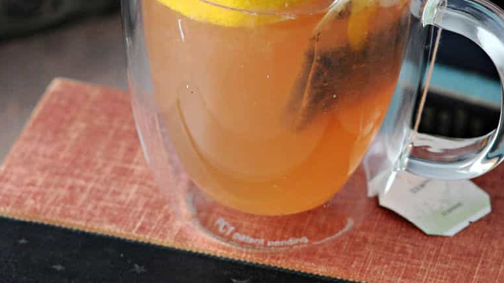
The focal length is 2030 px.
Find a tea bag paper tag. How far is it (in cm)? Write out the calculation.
Pixel: (435, 203)
Opposite edges: (378, 195), (489, 210)
Size in the image = √((489 − 378)² + (210 − 195)²) = 112 px
True size ≈ 3.5 cm
Depth = focal length × true size ÷ size in the image = 2030 × 3.5 ÷ 112 = 63.4 cm
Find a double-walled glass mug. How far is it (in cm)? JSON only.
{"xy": [295, 25], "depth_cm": 55.6}
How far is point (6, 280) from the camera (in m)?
0.593
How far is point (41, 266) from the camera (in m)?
0.598
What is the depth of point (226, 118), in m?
0.581
